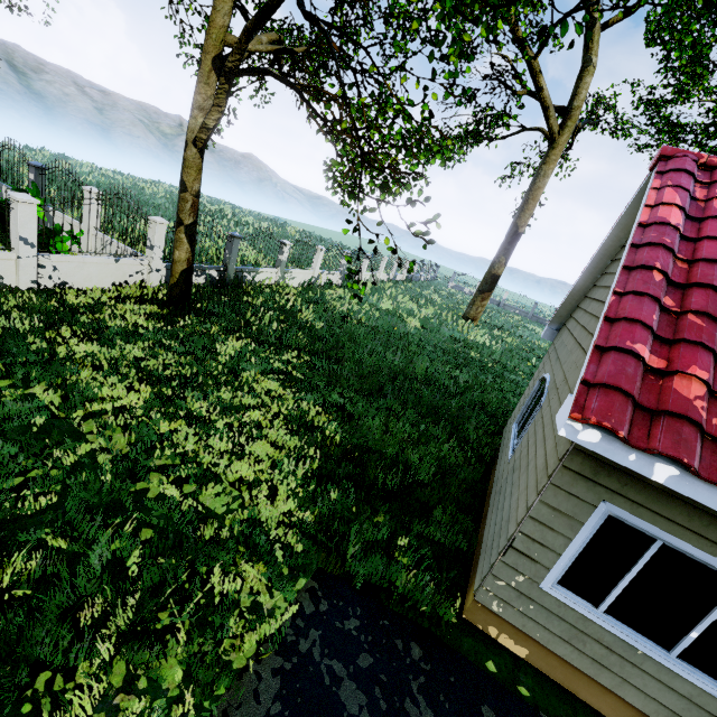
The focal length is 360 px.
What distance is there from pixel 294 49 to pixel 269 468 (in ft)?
31.7

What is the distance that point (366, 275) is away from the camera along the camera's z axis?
2661 centimetres

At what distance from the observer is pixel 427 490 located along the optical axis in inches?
269

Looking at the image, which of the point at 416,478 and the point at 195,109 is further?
the point at 195,109

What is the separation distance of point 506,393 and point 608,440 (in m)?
11.0

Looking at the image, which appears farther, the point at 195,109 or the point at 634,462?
the point at 195,109

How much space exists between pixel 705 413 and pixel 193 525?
5.80 metres

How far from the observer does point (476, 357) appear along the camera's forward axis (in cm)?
1741

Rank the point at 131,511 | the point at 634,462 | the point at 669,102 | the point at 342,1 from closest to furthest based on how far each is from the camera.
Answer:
the point at 634,462, the point at 131,511, the point at 342,1, the point at 669,102

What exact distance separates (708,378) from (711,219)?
2.44 m

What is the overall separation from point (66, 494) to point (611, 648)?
6911 mm

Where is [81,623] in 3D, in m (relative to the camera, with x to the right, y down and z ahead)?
(-2.58, 2.47, 3.34)

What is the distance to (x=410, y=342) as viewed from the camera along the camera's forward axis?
14703 millimetres

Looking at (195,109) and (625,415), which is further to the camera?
(195,109)

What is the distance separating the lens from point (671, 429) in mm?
3146

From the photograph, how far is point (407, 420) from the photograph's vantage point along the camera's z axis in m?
9.07

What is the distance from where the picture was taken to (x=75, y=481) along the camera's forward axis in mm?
4531

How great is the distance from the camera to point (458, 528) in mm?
6430

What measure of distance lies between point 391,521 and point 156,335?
705 cm

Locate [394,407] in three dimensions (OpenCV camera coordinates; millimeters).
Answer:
(963, 1289, 9484)

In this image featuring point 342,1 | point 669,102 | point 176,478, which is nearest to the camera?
point 176,478

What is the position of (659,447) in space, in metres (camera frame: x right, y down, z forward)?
(2.58, 0.77, 3.08)

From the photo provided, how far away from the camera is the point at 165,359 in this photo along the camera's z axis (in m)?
8.37
